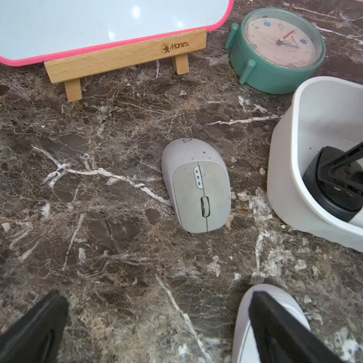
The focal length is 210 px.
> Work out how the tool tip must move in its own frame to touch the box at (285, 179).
I'd say 12.0 centimeters right, 0.4 centimeters up and 11.4 centimeters forward.
